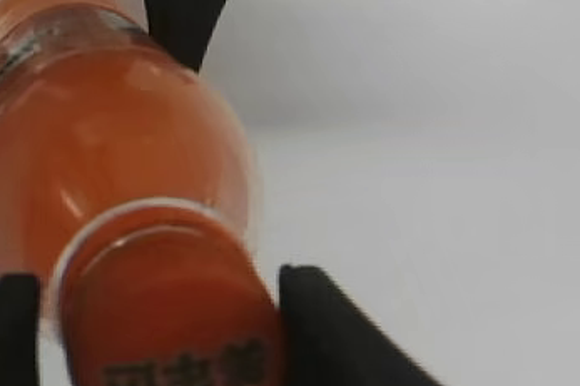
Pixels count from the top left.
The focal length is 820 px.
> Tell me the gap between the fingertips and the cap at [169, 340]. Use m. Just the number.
0.024
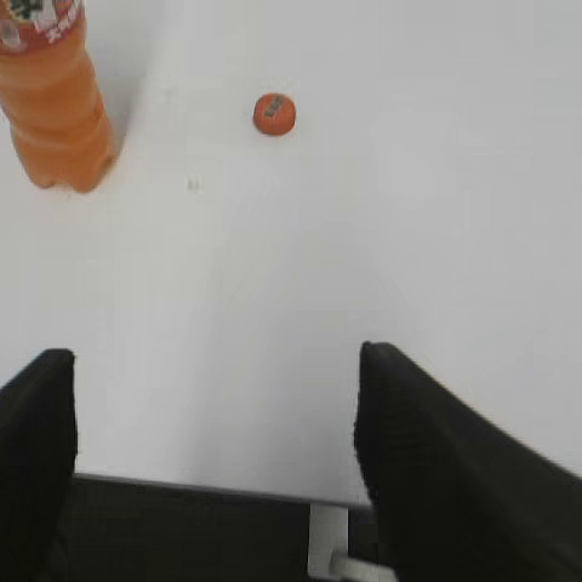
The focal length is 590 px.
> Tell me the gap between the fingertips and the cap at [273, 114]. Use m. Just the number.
0.311
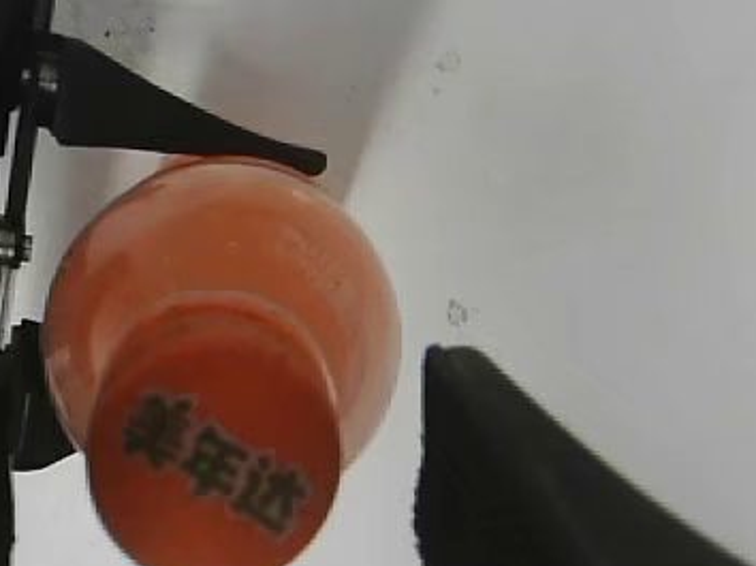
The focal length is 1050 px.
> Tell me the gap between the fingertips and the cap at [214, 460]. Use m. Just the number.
0.014
